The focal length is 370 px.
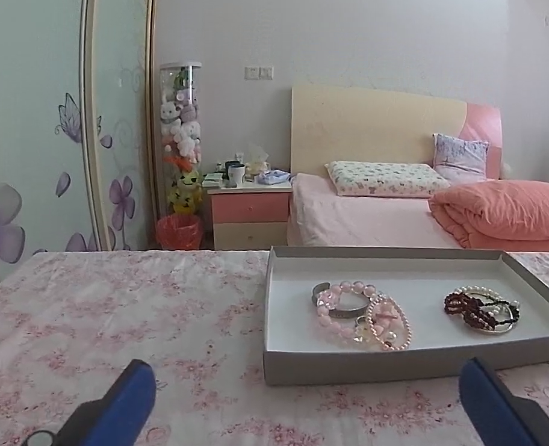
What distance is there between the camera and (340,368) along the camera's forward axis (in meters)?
0.263

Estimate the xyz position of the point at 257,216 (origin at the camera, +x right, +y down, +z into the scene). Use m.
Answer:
(-0.094, -0.038, 2.092)

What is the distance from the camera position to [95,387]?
260mm

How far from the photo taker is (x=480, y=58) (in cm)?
214.1

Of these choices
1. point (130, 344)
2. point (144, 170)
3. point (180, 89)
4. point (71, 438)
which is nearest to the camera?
point (71, 438)

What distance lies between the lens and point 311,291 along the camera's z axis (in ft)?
1.356

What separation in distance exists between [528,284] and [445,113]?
2160 mm

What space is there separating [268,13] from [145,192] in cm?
134.5

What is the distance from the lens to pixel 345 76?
2197 millimetres

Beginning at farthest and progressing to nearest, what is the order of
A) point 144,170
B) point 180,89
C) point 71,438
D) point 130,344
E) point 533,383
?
point 144,170, point 180,89, point 130,344, point 533,383, point 71,438

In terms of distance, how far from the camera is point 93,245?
1.490 m

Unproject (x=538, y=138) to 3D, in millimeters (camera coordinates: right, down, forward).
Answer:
(2041, -728, 2319)

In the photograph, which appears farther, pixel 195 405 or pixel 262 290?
pixel 262 290

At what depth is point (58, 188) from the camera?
119.9cm

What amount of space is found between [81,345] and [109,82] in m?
1.595

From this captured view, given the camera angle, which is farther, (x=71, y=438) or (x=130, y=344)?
(x=130, y=344)

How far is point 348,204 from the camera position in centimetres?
176.5

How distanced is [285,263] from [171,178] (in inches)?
72.73

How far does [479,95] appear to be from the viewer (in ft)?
7.305

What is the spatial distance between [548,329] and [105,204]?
66.34 inches

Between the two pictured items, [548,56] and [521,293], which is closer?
[521,293]

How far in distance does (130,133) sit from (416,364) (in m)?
1.982

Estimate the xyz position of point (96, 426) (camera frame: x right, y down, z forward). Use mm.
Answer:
(-44, 47, 71)
